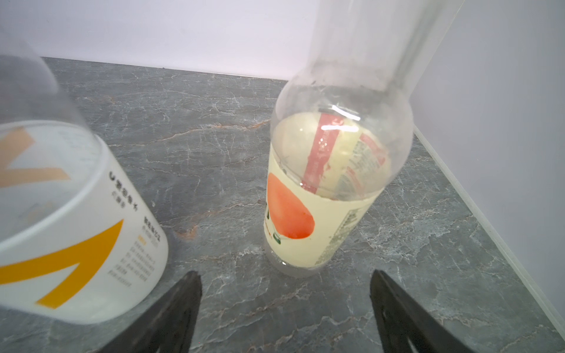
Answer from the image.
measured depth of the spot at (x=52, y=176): 72 mm
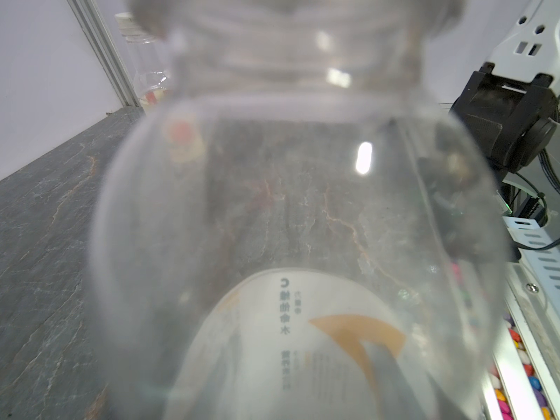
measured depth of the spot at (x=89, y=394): 210 mm
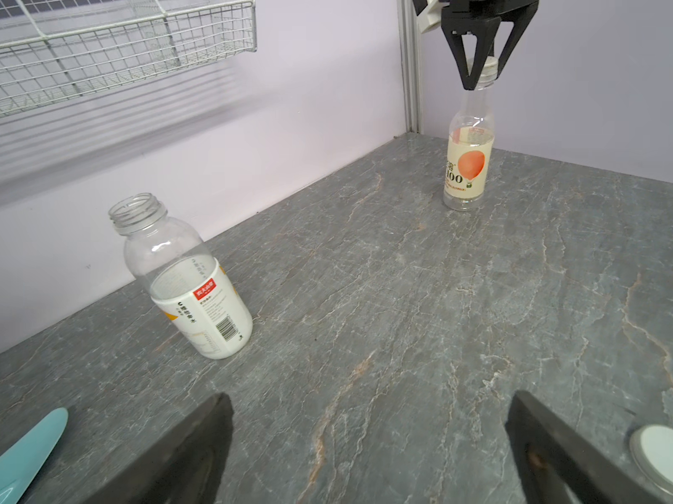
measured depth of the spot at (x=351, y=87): 674 mm
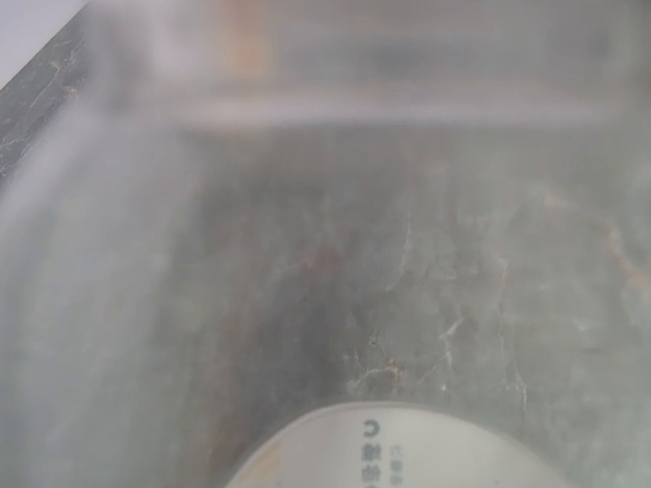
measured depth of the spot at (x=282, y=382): 232 mm
